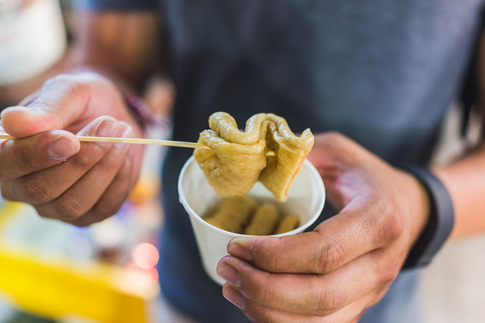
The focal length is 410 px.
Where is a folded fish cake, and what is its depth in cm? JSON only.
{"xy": [251, 153], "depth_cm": 19.1}
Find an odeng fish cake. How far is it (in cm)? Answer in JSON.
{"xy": [232, 213], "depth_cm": 23.5}
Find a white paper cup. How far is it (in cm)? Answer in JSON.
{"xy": [207, 198], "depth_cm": 23.3}
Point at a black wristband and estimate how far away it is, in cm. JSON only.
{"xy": [435, 220], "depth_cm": 23.9}
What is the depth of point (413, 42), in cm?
27.4
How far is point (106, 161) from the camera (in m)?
0.22
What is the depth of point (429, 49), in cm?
27.4
